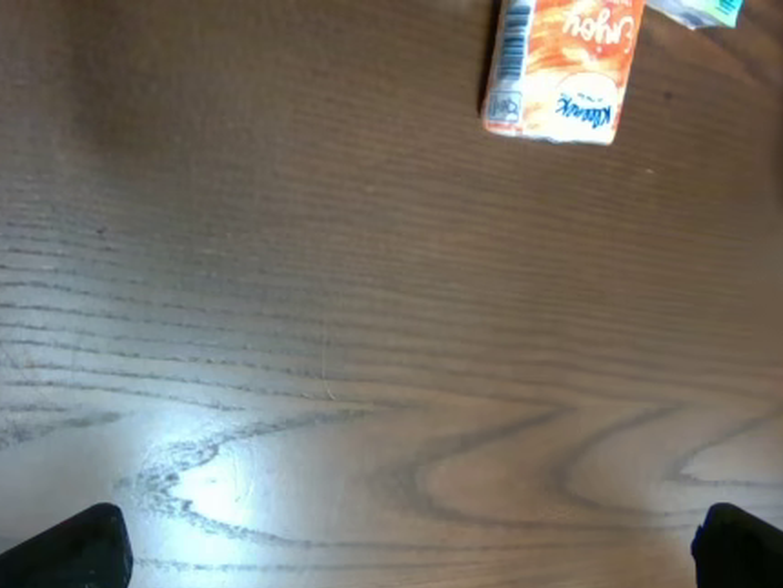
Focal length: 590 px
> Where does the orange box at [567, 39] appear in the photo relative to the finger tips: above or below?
In the photo, the orange box at [567, 39] is above the finger tips.
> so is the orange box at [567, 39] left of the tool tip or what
no
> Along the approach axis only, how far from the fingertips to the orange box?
Estimated 17.5 cm.
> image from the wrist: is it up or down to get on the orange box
In the picture, up.
